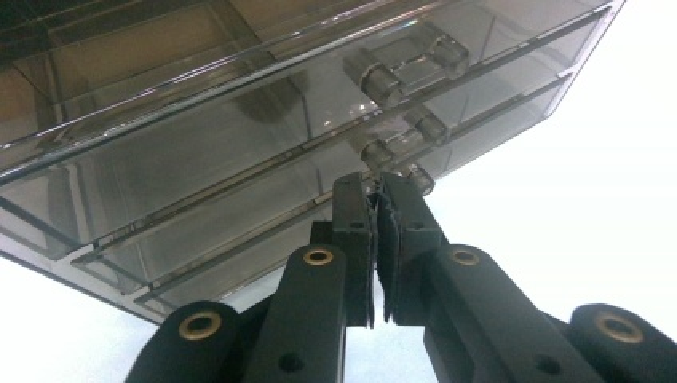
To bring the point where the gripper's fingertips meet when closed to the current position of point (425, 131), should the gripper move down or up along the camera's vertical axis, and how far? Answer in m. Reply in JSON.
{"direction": "up", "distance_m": 0.031}

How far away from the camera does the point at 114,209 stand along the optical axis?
0.301ft

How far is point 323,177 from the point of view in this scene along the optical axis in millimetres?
130

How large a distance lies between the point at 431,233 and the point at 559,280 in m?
0.117

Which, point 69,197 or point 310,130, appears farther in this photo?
point 310,130

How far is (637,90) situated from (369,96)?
21.0 cm

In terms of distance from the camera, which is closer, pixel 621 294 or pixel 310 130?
pixel 310 130

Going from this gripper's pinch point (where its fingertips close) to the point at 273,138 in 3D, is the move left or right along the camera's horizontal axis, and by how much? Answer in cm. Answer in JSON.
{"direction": "left", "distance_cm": 2.9}

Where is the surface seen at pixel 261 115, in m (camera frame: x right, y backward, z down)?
(-0.021, -0.094, -0.021)

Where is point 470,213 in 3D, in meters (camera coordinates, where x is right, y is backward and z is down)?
(0.066, -0.174, 0.011)

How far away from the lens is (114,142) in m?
0.077

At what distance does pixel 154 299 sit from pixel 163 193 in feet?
0.176

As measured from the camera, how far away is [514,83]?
15.3 cm

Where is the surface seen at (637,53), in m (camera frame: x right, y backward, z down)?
(0.200, -0.230, -0.093)

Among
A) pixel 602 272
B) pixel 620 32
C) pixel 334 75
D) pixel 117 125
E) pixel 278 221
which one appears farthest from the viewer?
pixel 620 32

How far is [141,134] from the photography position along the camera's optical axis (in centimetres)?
7.9

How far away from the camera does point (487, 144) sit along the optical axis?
0.185 meters

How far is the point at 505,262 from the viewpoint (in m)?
0.160

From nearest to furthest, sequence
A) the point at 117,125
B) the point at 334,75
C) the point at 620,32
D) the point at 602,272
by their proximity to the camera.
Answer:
the point at 117,125, the point at 334,75, the point at 602,272, the point at 620,32

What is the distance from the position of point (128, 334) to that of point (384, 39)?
0.520ft

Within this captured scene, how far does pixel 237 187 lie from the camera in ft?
0.362

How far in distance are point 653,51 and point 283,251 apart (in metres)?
0.275

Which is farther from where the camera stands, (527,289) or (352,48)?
(527,289)

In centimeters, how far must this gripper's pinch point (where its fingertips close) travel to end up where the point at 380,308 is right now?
5.9

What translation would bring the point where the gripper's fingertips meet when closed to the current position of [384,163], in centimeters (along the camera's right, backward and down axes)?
(0.7, -1.6, -1.8)

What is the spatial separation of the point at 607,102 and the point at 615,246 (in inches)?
3.86

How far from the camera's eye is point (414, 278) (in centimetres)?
7.7
